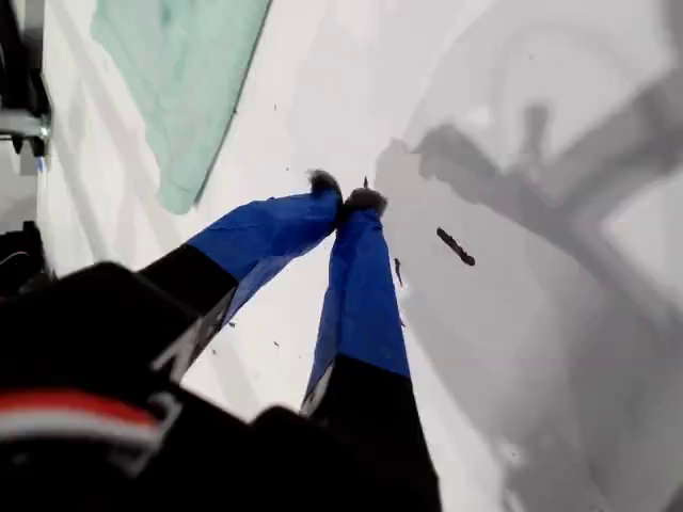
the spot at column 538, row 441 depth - 0.14 meters
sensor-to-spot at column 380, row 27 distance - 0.16 meters
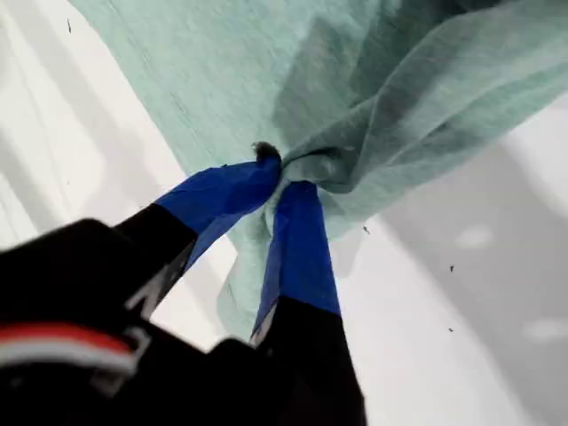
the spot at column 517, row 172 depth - 0.15 meters
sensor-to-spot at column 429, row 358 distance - 0.20 meters
